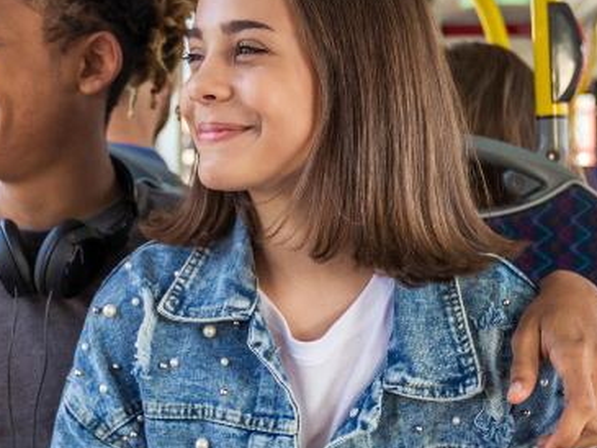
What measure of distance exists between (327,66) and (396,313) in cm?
28

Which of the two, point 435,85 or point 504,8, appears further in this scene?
point 504,8

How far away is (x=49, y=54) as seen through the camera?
1.48 m

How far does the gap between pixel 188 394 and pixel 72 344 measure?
31cm

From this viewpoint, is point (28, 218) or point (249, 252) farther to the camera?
point (28, 218)

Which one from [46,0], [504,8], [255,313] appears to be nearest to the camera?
[255,313]

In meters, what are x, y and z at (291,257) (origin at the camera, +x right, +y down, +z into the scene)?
(-0.01, 0.04, 1.27)

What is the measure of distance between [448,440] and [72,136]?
0.70m

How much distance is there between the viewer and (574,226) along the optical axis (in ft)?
4.71

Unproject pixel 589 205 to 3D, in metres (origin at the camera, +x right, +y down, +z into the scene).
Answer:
(0.38, -0.03, 1.45)

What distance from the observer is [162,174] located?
1.76m

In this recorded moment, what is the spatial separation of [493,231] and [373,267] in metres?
0.20

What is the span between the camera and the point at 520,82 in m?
2.22

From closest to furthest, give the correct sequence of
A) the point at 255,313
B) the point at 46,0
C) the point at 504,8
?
the point at 255,313, the point at 46,0, the point at 504,8

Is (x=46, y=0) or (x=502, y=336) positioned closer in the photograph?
(x=502, y=336)

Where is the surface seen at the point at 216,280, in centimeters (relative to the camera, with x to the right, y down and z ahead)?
(-9, 6, 121)

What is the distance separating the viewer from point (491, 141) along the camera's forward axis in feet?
5.19

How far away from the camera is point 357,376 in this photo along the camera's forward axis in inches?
47.1

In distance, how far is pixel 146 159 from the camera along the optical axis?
1.81 meters

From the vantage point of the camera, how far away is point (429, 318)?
1.16 m

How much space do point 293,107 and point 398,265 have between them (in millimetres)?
206

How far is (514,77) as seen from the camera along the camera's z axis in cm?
221

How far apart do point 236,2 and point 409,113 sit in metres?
0.23
